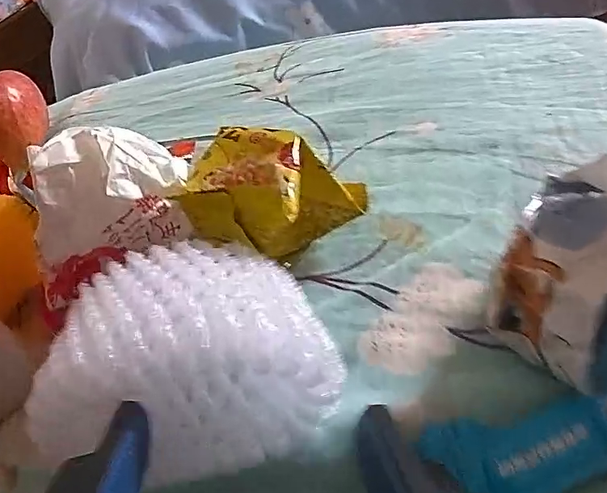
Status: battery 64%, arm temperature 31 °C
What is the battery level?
The battery level is 64%.
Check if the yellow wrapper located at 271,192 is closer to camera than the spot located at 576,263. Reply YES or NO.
NO
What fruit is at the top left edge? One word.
Apple
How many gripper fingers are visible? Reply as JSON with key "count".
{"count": 2}
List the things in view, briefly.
Fruit, white foam net, yellow wrapper, white wrapper, shiny packet, blue packet, floral cloth
